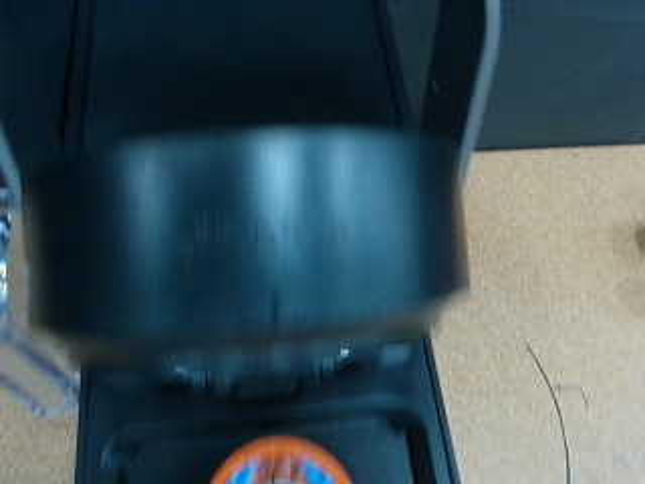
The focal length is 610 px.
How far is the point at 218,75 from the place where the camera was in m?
0.223

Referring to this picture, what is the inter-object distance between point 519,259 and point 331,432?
1.239 ft

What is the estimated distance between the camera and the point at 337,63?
0.762 ft

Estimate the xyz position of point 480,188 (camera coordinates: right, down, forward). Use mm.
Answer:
(139, -50, 579)

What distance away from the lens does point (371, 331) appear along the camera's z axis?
0.121 m

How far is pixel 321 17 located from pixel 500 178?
38.2 cm

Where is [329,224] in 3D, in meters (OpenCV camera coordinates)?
(-0.001, -0.003, 0.113)

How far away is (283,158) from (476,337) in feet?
1.409

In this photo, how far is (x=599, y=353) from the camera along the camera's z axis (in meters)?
0.511

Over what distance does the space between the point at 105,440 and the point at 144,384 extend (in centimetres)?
2.0

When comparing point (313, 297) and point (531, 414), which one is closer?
point (313, 297)

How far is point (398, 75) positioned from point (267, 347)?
14.8 centimetres

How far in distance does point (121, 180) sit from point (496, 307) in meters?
0.453

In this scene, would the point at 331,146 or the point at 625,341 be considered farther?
the point at 625,341

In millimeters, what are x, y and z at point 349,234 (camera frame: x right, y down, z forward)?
(3, -1, 114)

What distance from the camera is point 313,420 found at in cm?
20.8

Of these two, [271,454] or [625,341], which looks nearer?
[271,454]

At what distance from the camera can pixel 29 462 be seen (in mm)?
438

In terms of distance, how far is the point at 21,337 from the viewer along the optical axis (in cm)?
23.1

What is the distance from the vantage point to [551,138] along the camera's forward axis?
1.942 feet

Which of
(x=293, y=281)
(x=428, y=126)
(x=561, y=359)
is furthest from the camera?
(x=561, y=359)

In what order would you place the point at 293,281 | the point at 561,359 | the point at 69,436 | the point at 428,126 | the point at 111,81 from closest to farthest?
the point at 293,281, the point at 428,126, the point at 111,81, the point at 69,436, the point at 561,359

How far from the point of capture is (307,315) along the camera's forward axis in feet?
0.366
